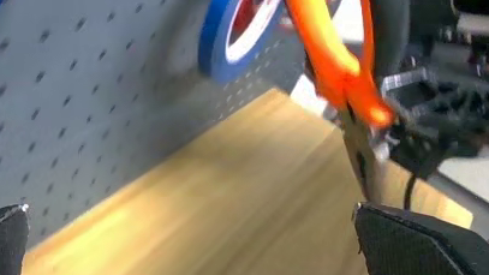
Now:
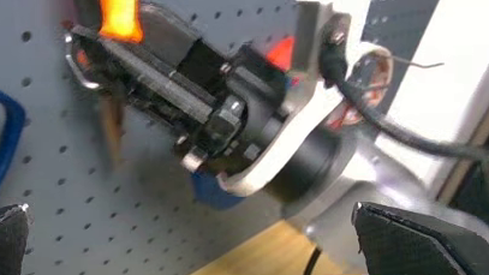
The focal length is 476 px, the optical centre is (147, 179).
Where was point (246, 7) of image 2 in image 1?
out of view
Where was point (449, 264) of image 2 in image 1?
on the gripper
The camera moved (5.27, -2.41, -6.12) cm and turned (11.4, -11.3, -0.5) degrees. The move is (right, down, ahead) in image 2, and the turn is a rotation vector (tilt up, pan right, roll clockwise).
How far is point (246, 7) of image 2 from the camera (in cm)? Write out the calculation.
Match in image 1: out of view, so can't triangulate
Depth by eye ≈ 33.9 cm
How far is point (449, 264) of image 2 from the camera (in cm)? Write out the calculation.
Match in image 1: it moves with the camera, so can't triangulate
Depth by eye ≈ 7.3 cm
